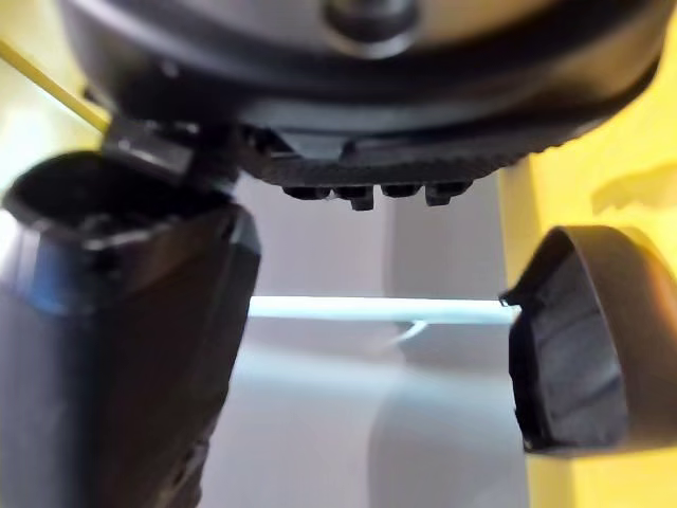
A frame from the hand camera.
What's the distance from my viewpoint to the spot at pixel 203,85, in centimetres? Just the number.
4.6

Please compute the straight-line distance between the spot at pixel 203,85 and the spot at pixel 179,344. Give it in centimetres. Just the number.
4.2

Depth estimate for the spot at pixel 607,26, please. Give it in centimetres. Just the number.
4.0

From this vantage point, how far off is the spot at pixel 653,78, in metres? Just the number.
0.052

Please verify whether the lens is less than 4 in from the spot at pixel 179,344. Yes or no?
yes

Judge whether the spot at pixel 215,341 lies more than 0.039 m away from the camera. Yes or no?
yes

